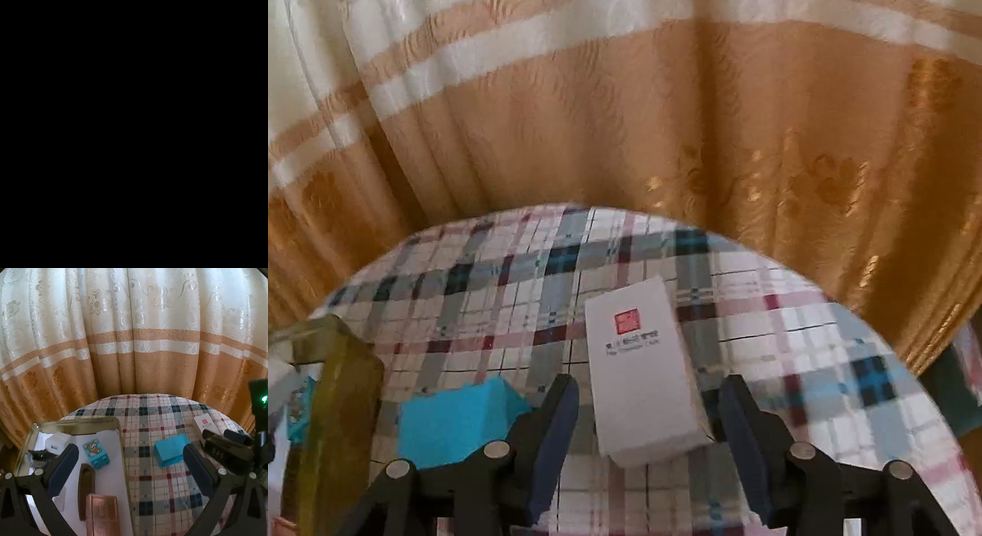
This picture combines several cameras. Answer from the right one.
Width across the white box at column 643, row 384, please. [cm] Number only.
4.2

